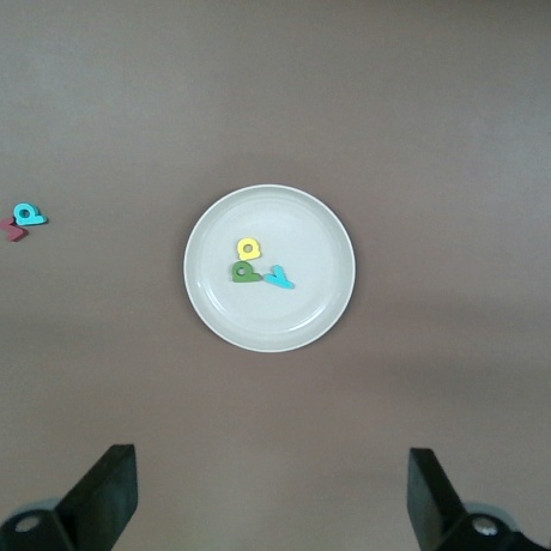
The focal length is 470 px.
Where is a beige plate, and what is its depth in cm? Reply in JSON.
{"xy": [280, 321], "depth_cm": 57.4}
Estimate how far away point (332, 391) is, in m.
0.60
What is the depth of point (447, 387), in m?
0.60
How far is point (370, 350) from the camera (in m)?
0.59
